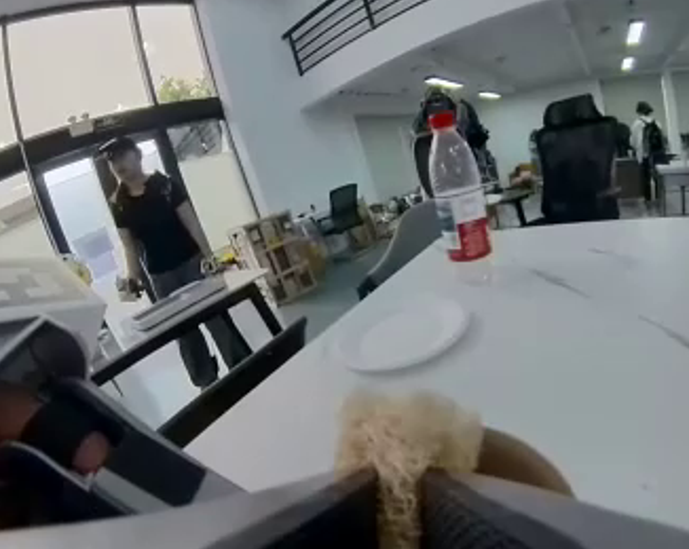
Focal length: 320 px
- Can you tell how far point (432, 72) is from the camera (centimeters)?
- It's 441.2 centimeters away.
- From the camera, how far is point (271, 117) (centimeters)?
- Maybe 440.8 centimeters.
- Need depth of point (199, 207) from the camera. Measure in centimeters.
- 412.7 centimeters or so.
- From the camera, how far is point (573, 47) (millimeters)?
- 3486 millimeters from the camera.
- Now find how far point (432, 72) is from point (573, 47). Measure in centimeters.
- It comes to 217.8 centimeters.
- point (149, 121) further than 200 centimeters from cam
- Yes
